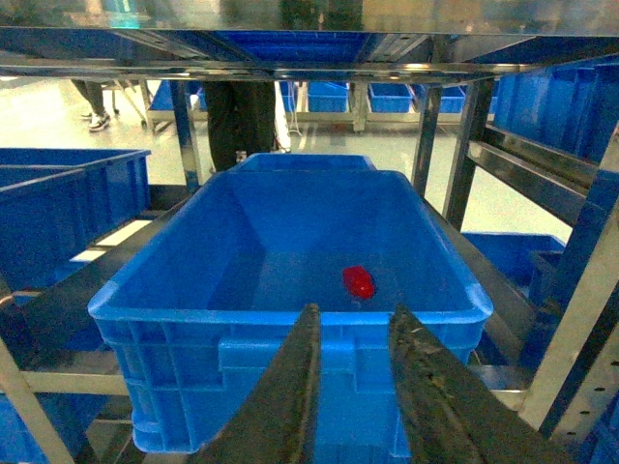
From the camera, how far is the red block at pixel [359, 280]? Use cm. approximately 60.6 centimetres
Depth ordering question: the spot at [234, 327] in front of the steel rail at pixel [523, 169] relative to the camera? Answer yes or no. yes
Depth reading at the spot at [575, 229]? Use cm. approximately 38.3 centimetres
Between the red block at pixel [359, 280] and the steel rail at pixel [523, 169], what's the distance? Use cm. approximately 42.5 centimetres
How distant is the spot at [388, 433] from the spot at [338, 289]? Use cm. approximately 30.5 centimetres
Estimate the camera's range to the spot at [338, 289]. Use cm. approximately 63.8 centimetres
